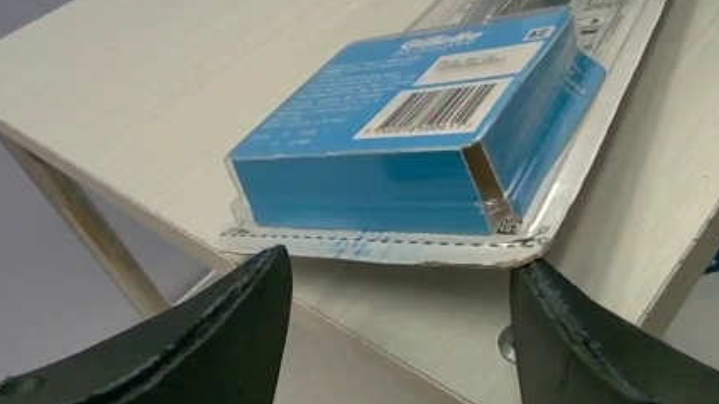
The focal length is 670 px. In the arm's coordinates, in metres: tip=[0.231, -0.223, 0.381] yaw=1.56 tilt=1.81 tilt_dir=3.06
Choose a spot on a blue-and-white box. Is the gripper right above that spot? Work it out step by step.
Blue-and-white box: at (425, 131)
Spot straight below the gripper: (427, 324)
Offset right in the picture ≈ 0.010 m
Offset up in the picture ≈ 0.023 m
Picture right, in the arm's axes = (cos(yaw), sin(yaw)) = (cos(1.56), sin(1.56)) = (0.011, 1.000)
Picture up, in the arm's axes = (-sin(yaw), cos(yaw)) = (-1.000, 0.011)
Move = offset right * picture right + offset up * picture up = 0.010 * (0.011, 1.000) + 0.023 * (-1.000, 0.011) = (-0.023, 0.010) m
New position = tip + move = (0.231, -0.223) + (-0.023, 0.010) = (0.208, -0.213) m
Distance to move = sqrt((-0.023)^2 + 0.010^2) = 0.025 m
Lined up (within 0.02 m)? 0.025 >= 0.02, so no
